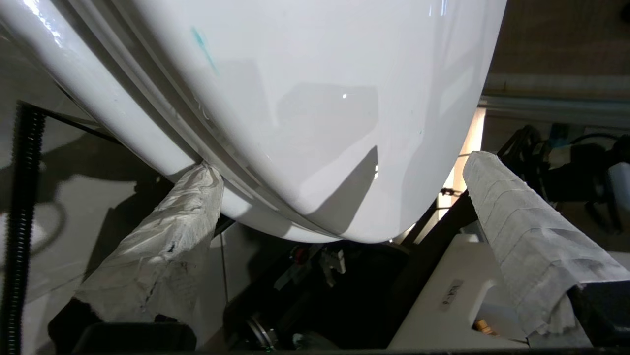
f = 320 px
Input: Which one's further back, the surface at (x=465, y=242) or the surface at (x=56, y=237)?
(A) the surface at (x=465, y=242)
(B) the surface at (x=56, y=237)
Output: (B)
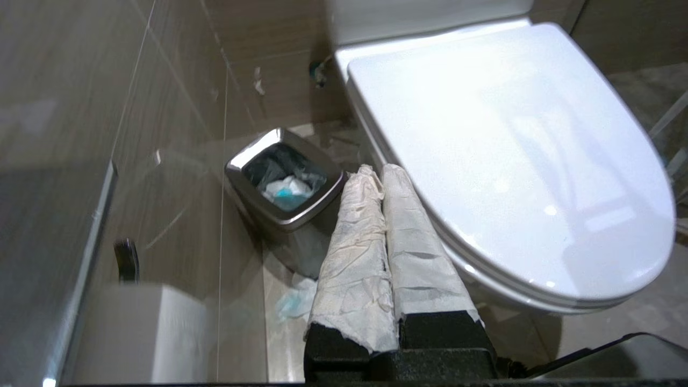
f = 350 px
Input: Which one's further back, the surface at (x=176, y=367) or the surface at (x=407, y=86)?
(A) the surface at (x=407, y=86)
(B) the surface at (x=176, y=367)
Output: (A)
